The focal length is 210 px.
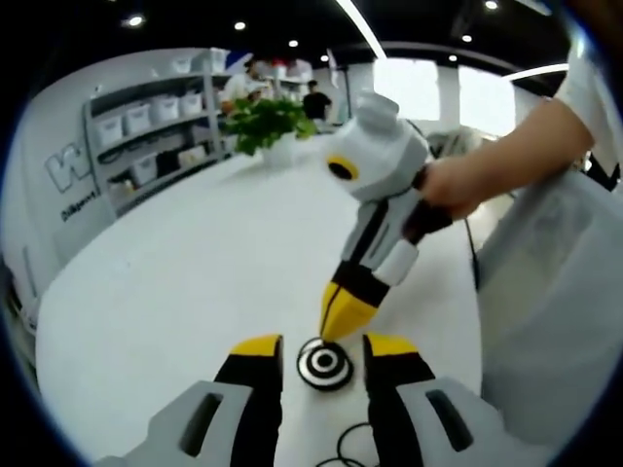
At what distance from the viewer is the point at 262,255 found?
299 millimetres

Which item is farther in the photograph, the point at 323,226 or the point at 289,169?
the point at 289,169

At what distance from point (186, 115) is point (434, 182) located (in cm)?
238.7

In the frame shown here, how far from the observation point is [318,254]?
289 mm

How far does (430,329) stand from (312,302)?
12.9 cm

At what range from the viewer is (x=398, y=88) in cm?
354.5

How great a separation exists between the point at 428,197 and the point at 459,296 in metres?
0.139

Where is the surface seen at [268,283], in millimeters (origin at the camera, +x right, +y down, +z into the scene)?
(-62, 55, 249)

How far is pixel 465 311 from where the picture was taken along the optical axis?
17.5 centimetres

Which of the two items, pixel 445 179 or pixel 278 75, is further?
pixel 278 75

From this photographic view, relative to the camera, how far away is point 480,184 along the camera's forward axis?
136 mm

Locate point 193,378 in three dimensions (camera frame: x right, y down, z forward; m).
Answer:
(-0.121, 0.135, 0.140)

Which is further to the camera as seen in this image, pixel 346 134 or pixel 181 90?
pixel 181 90

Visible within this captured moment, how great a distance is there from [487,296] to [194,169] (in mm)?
2916

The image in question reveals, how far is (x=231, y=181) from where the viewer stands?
692 mm

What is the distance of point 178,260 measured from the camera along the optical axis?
0.309 metres

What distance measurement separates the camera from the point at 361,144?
0.131m

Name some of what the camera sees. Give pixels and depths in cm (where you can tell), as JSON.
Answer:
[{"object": "potted plant", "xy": [266, 123], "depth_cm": 63.3}, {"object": "black rubber ring", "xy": [325, 366]}]
